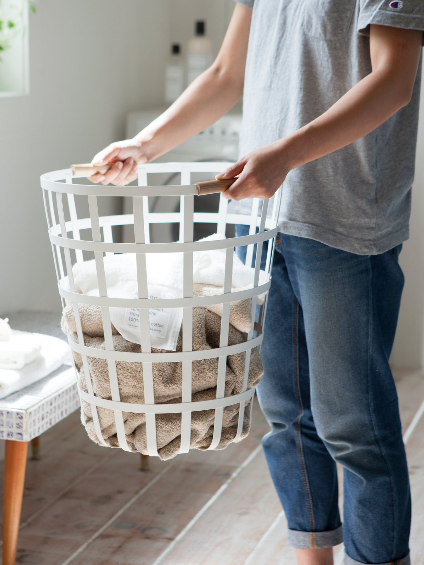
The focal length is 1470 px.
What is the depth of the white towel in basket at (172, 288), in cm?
236.2
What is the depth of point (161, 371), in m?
2.348
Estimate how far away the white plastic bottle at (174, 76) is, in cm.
504.2
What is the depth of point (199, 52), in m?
4.980
